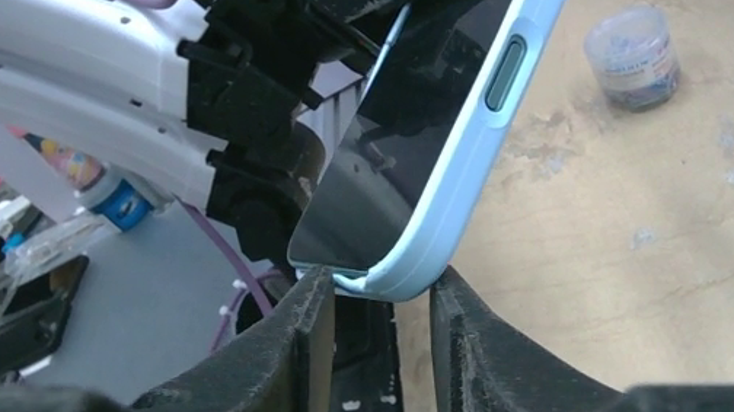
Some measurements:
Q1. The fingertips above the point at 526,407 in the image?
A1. yes

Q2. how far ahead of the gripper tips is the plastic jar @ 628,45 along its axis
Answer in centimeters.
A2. 28.9 centimeters

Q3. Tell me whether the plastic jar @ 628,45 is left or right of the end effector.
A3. right

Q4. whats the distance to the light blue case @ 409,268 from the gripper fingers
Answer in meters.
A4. 0.026 meters

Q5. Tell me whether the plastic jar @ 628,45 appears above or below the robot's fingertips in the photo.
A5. above

